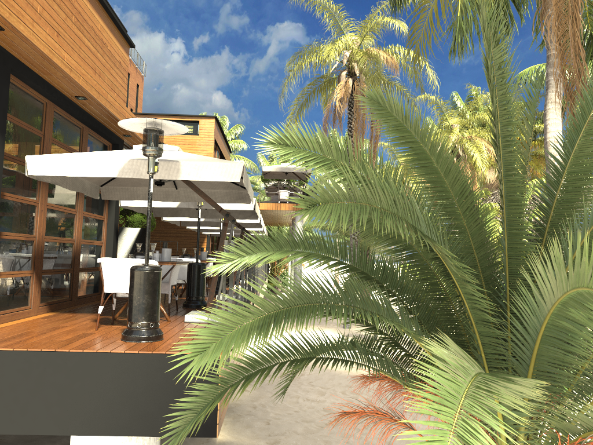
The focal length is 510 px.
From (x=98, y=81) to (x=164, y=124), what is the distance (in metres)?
2.63

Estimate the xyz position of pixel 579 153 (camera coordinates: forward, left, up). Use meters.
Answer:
(3.83, -2.11, 0.44)

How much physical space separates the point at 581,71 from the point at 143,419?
17.8ft

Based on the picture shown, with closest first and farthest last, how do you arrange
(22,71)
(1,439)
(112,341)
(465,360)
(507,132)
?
(465,360), (507,132), (112,341), (22,71), (1,439)

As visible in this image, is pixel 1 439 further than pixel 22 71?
Yes

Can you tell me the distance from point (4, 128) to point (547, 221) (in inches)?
213

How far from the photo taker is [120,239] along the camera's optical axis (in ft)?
35.4

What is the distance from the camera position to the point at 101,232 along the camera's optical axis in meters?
9.10

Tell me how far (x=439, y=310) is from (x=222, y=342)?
225 cm

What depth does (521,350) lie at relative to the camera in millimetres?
3929

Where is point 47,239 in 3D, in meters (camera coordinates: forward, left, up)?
(6.98, 3.38, -0.36)

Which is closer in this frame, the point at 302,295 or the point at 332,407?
the point at 302,295

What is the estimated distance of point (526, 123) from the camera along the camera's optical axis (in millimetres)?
4740

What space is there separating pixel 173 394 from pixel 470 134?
62.3 ft

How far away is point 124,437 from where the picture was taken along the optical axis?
14.9 ft

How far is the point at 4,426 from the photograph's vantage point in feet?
14.2

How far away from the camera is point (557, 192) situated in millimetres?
3924

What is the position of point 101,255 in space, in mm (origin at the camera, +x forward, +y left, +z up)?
(9146, 3471, -757)

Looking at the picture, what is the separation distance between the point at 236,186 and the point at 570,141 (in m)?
5.01

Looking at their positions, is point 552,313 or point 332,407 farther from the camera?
point 332,407

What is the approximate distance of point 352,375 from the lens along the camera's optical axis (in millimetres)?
11743

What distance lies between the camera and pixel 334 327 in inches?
781

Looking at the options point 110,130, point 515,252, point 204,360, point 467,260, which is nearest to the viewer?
point 204,360
